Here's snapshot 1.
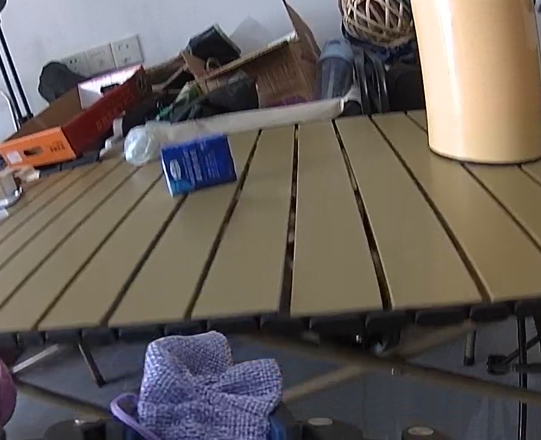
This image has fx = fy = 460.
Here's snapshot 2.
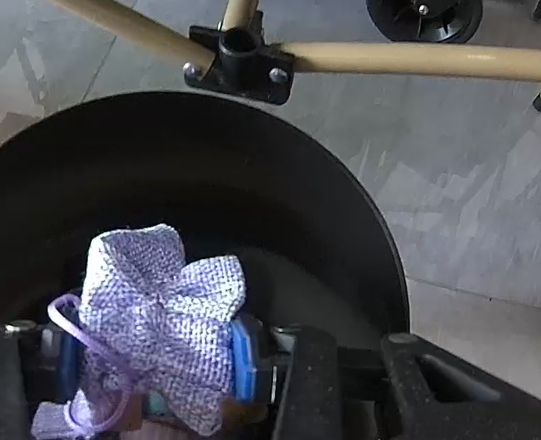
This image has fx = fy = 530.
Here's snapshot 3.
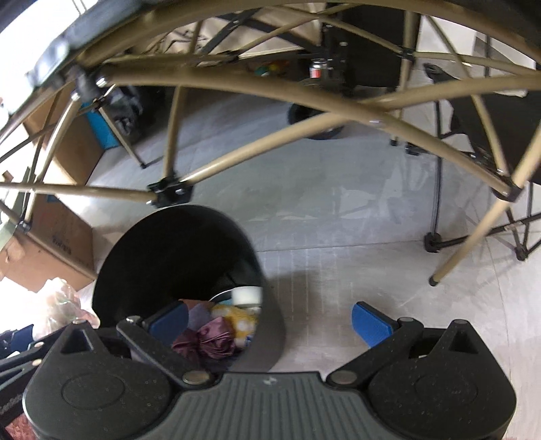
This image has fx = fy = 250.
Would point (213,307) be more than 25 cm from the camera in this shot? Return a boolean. true
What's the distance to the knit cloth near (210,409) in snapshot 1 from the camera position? 11.5 cm
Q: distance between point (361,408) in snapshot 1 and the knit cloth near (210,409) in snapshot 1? 78.0 cm
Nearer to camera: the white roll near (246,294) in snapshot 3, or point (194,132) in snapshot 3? the white roll near (246,294) in snapshot 3
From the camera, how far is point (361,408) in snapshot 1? 81.0 cm
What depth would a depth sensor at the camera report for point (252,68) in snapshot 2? 22.5 cm
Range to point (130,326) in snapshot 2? 11.7 cm
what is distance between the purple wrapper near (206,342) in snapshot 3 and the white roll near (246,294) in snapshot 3 11.4 cm
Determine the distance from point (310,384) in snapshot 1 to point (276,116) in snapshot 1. 53.0 cm
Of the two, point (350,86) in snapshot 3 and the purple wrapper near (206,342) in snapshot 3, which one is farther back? point (350,86) in snapshot 3
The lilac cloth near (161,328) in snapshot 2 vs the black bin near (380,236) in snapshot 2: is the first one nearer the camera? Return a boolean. true
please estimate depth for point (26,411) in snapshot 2 6.5 cm
